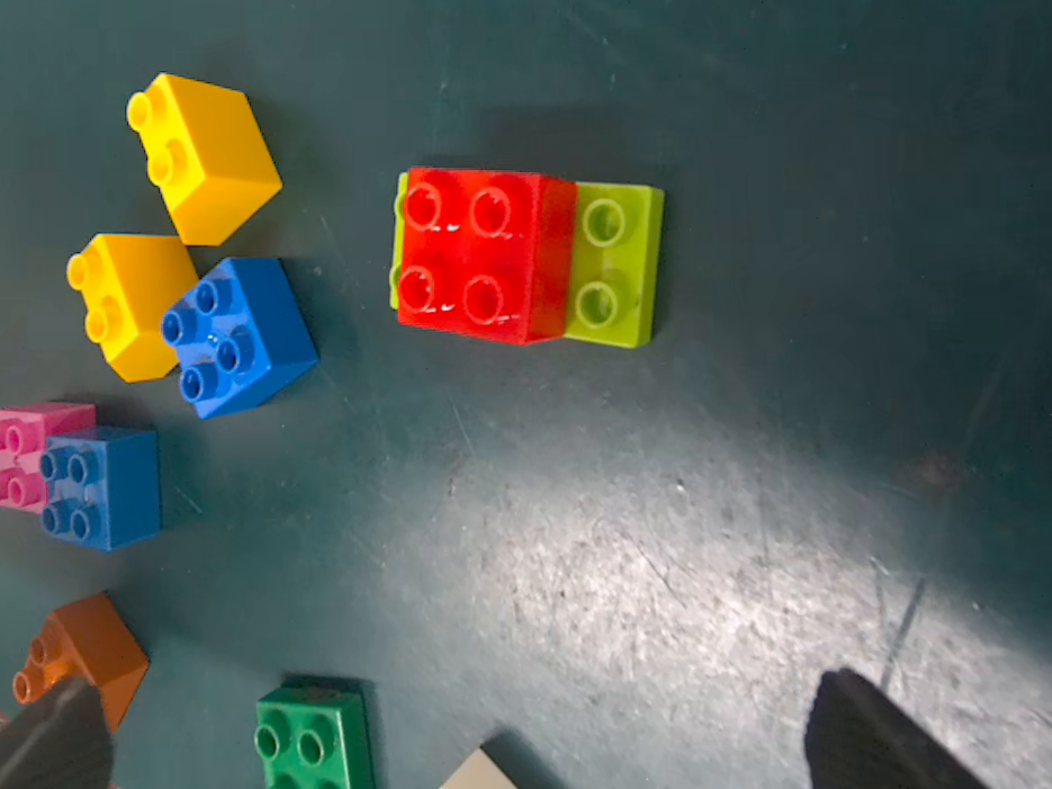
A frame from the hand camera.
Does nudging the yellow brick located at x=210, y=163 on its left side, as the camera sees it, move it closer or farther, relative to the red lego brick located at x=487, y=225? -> closer
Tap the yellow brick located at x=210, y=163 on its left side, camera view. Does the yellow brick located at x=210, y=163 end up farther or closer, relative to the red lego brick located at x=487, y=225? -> closer
